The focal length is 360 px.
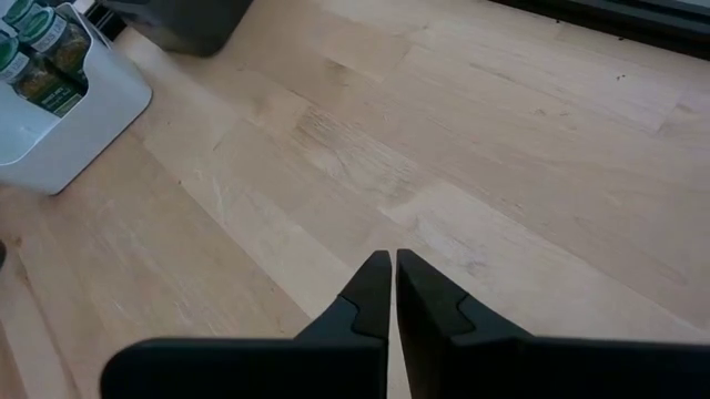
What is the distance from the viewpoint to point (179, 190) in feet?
1.166

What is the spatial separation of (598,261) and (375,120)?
0.622 ft

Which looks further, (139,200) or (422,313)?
(139,200)

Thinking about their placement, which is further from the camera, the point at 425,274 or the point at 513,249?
the point at 513,249

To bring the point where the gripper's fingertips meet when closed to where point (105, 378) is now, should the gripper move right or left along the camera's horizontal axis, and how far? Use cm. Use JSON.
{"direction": "left", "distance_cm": 3.6}

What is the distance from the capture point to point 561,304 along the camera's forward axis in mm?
211

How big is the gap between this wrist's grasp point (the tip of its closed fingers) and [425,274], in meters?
0.024

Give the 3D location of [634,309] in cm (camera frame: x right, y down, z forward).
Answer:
(15.6, 6.2, 19.8)

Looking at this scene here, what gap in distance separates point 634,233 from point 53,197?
22.42 inches

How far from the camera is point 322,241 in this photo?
281 mm

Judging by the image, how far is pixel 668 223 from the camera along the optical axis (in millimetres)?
207

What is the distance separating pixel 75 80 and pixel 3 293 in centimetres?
24.9

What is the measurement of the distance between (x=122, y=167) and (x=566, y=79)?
44.3cm

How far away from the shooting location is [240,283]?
0.961 ft

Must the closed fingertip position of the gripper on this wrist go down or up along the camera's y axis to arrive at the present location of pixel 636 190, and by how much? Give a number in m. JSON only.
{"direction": "up", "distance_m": 0.025}

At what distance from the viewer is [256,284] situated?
28.7cm

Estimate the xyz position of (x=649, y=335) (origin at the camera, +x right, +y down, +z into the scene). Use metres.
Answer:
(0.160, 0.073, 0.192)

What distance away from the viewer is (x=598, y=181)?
0.747ft

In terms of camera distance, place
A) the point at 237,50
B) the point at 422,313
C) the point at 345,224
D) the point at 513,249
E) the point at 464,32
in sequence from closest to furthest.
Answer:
the point at 422,313
the point at 513,249
the point at 345,224
the point at 464,32
the point at 237,50

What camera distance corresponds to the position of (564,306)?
210 millimetres

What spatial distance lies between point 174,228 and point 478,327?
33.9 centimetres

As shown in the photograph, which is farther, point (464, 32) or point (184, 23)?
point (184, 23)

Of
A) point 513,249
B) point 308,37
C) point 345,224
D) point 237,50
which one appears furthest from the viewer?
point 237,50

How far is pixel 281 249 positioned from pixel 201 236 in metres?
0.088

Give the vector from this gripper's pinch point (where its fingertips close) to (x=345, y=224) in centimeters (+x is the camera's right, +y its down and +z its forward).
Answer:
(-1.8, 0.0, 17.0)

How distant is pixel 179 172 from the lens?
1.197 feet

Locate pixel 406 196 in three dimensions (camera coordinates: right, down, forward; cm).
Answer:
(3.9, -0.3, 27.0)
